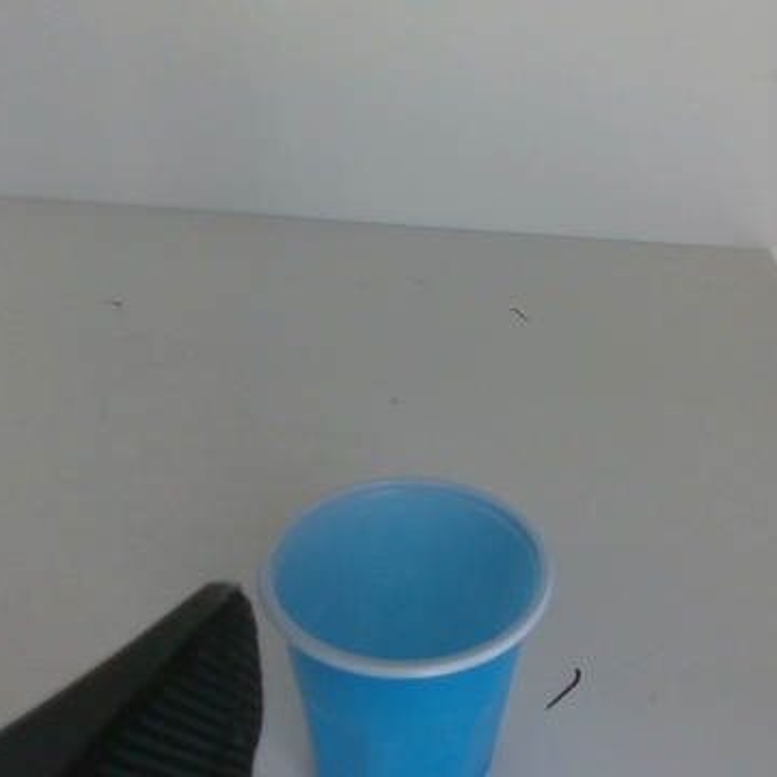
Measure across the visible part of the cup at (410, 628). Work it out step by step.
Physical size ~ 5.9 cm
Edge pixels: (277, 628), (532, 628)
Apparent size = 532 - 277 = 255 px
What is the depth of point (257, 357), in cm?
47.5
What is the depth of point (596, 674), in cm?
31.4
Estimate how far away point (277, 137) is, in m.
0.601
